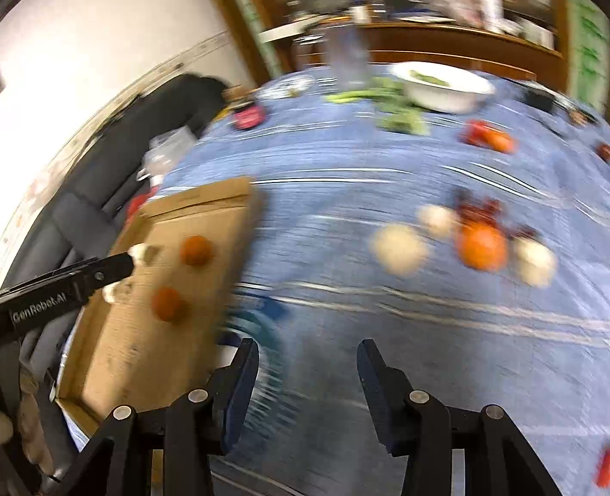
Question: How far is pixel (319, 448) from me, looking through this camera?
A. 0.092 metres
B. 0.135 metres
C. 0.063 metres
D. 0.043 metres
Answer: B. 0.135 metres

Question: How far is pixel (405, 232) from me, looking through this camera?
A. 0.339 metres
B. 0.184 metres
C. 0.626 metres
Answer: B. 0.184 metres

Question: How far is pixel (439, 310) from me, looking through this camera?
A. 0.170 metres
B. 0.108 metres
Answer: A. 0.170 metres

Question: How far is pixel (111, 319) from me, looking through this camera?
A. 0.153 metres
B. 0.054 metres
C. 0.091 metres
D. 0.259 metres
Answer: D. 0.259 metres

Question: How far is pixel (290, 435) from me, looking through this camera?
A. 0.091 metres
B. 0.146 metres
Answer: B. 0.146 metres

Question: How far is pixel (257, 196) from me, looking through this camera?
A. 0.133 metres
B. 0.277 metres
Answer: B. 0.277 metres

